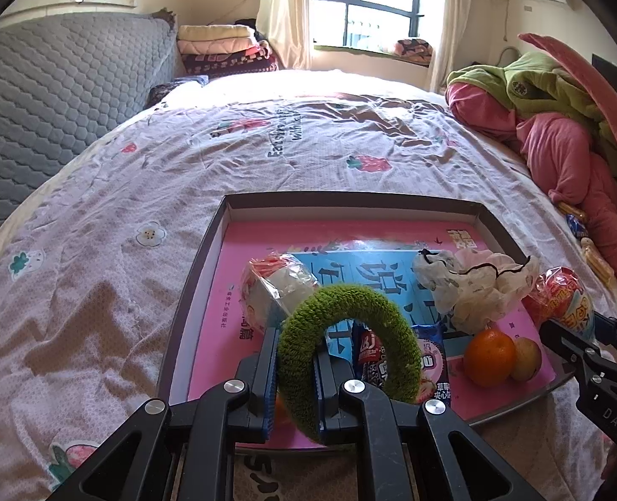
pixel (116, 369) z-depth = 5.7 inches
lens-to-pixel (173, 311) distance = 7.0 inches
deeper of pixel (103, 205) and pixel (398, 283) = Pixel (103, 205)
pixel (501, 371) z-depth = 4.8 inches
